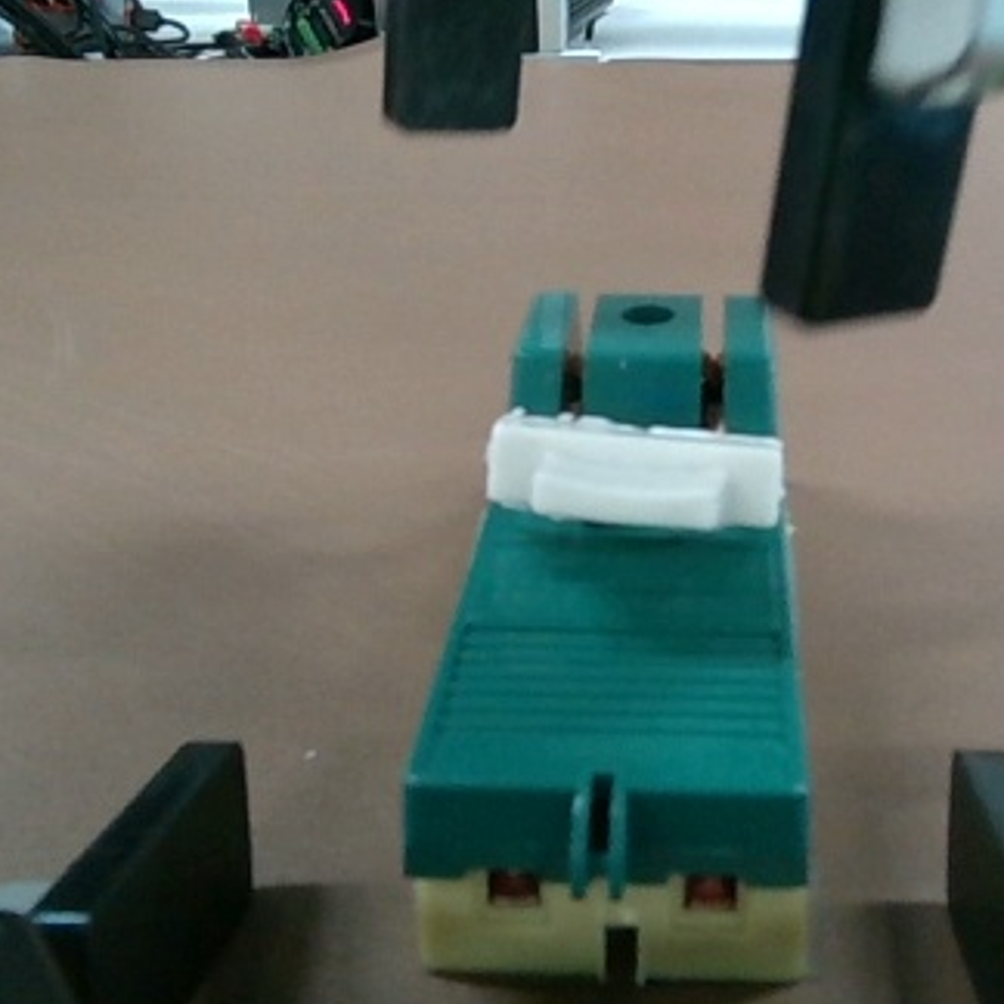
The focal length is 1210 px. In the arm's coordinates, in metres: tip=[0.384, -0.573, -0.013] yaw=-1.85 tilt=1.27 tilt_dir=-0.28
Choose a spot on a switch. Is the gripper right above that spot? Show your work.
Switch: at (608, 695)
Going straight down, the gripper lands at: (603, 820)
Gap right in the image ≈ 0.002 m
Gap up in the image ≈ -0.016 m (as if seen from straight overhead; perspective puts the point's pixel above the landing spot)
Image right, in the arm's axes = (cos(yaw), sin(yaw)) = (cos(-1.85), sin(-1.85)) = (-0.276, -0.961)
Image up, in the arm's axes = (-sin(yaw), cos(yaw)) = (0.961, -0.276)
Move = gap right × image right + gap up × image up = 0.002 × (-0.276, -0.961) + (-0.016) × (0.961, -0.276) = (-0.016, 0.002) m
Goal = tip + move = (0.384, -0.573) + (-0.016, 0.002) = (0.368, -0.571) m
Length of the move = √((-0.016)² + 0.002²) = 0.016 m
Lined up (within 0.02 m)? 0.016 < 0.02, so yes
